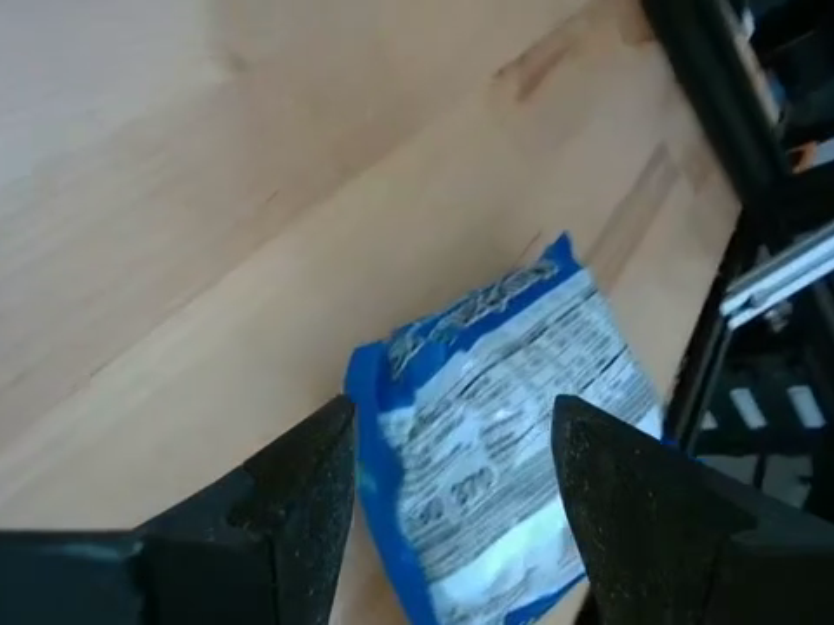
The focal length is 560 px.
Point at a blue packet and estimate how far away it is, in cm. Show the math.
Position in the image: (456, 384)
Edge pixels: (427, 316), (574, 582)
Size in the image = sqrt((574 - 427)**2 + (582 - 316)**2) = 304 px
Real size ~ 8.9 cm
Distance = focal length * real size / size in the image = 560 * 8.9 / 304 = 16.4 cm
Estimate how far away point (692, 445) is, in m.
0.297
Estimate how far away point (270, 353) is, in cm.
16.2
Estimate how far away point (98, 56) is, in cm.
14.8
